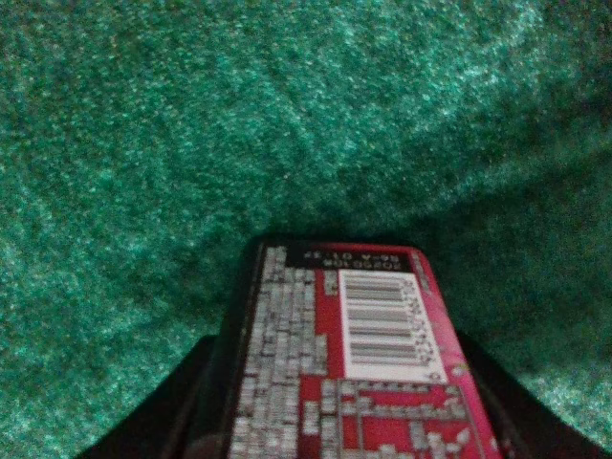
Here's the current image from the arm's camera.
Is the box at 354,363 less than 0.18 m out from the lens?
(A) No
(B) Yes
(B) Yes
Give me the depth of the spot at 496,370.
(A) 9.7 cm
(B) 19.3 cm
(A) 9.7 cm
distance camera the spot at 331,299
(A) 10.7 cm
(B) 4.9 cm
(A) 10.7 cm
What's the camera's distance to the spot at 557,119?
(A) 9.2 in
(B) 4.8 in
(B) 4.8 in
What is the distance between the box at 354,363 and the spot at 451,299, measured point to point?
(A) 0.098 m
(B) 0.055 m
(B) 0.055 m
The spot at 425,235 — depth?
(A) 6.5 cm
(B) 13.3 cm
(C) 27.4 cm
(B) 13.3 cm
